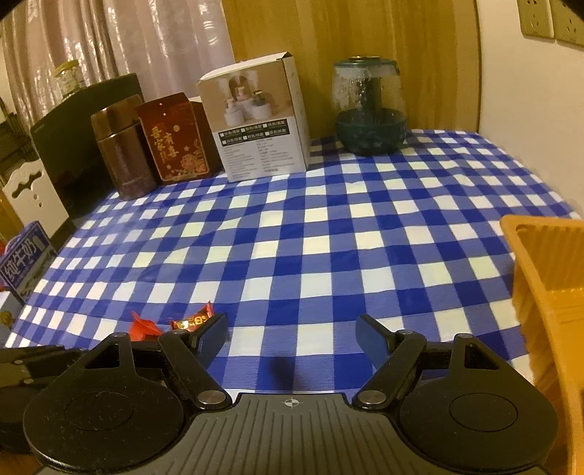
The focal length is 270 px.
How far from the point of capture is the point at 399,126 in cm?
38.8

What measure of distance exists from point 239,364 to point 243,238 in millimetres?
157

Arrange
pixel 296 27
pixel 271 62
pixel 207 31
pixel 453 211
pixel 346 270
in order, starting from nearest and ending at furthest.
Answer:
pixel 346 270, pixel 453 211, pixel 271 62, pixel 296 27, pixel 207 31

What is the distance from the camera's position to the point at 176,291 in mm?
266

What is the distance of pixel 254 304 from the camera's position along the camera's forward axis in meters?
0.238

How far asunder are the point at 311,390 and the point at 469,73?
2.082 feet

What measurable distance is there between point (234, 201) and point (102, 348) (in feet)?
1.096

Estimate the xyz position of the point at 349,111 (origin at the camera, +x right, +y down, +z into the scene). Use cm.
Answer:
(9.3, -22.4, 38.6)

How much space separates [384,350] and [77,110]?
861mm

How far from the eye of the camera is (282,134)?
379mm

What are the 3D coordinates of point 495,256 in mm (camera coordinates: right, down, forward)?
(207, 4, 220)

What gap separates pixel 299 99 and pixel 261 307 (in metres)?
0.355

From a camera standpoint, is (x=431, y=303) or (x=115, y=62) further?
(x=115, y=62)

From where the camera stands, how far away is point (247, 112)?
1.180ft

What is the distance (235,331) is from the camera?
8.62 inches

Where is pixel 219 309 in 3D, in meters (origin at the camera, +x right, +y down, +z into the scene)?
(-0.065, 0.052, 0.240)

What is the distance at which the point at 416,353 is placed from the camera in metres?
0.076

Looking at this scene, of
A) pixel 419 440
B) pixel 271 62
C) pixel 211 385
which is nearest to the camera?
pixel 419 440

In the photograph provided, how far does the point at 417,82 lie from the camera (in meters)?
0.426

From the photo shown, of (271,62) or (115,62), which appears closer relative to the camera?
(271,62)

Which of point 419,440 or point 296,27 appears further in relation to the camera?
point 296,27

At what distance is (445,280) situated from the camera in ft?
0.706

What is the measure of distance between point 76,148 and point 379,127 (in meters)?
0.811
